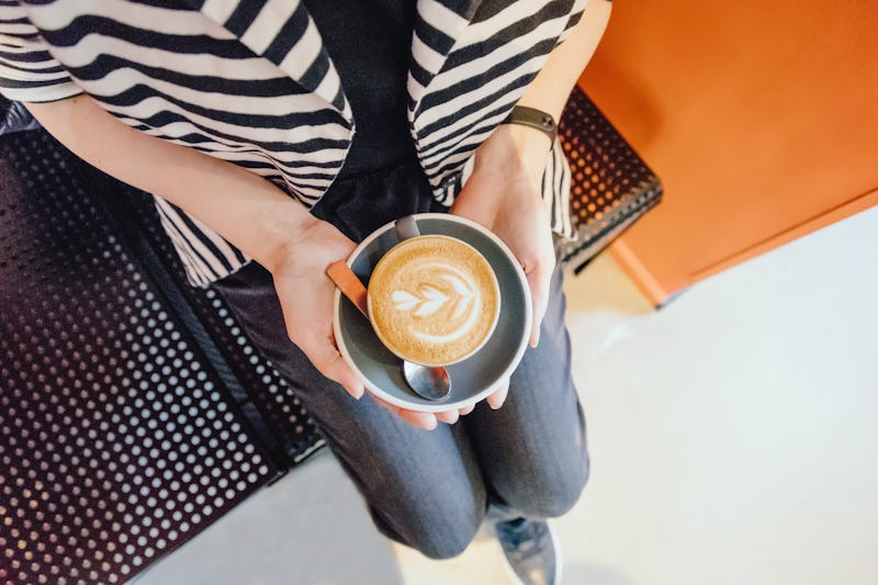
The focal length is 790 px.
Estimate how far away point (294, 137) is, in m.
0.550
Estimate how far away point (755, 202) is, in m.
0.884
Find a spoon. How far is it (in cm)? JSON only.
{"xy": [411, 371], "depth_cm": 59.2}
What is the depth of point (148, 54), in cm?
50.7
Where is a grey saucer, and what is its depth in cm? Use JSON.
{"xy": [464, 371], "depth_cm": 59.8}
